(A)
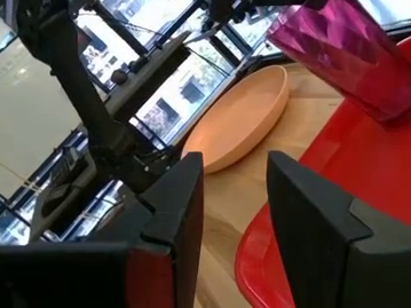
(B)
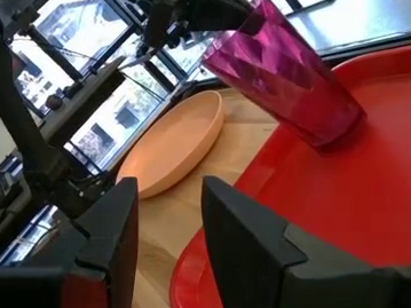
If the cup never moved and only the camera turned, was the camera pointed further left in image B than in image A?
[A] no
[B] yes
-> A
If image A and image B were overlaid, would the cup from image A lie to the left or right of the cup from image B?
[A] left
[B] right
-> B
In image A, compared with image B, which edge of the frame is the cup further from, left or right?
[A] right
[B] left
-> B
